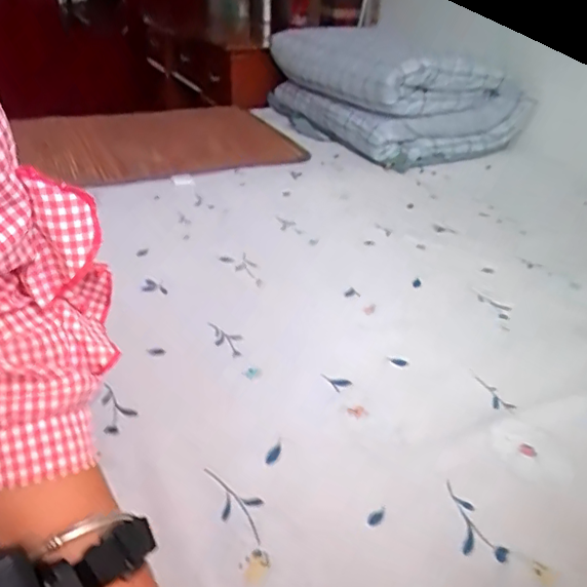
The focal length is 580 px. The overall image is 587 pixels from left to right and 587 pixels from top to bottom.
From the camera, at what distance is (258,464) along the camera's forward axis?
60.4 centimetres

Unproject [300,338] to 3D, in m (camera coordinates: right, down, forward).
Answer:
(0.009, 0.062, 0.802)

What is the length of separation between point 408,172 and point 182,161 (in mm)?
555

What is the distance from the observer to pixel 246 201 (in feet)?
3.891

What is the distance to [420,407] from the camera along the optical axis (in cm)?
66.3

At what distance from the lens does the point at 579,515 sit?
1.747ft

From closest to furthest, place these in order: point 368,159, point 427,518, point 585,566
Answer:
point 585,566, point 427,518, point 368,159

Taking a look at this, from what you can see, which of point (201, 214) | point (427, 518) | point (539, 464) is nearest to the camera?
point (427, 518)

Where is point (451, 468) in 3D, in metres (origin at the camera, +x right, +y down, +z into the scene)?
(0.160, 0.178, 0.590)

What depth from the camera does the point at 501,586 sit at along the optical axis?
48.6 cm

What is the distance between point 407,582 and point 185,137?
1.320 metres

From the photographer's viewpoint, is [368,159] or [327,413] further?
[368,159]

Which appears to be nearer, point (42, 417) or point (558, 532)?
point (42, 417)

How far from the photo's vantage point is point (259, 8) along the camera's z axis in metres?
2.317

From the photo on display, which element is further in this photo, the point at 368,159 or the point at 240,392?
the point at 368,159

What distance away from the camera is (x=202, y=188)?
1.252 m

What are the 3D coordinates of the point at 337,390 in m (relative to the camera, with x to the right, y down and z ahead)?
(0.053, 0.117, 0.700)

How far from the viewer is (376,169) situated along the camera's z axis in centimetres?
144.3

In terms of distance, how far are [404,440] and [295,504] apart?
14.2cm

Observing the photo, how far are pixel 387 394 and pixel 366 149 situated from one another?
88.9 cm

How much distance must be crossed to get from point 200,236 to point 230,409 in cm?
47.4

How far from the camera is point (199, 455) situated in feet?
1.963

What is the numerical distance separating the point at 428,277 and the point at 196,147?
0.826 meters
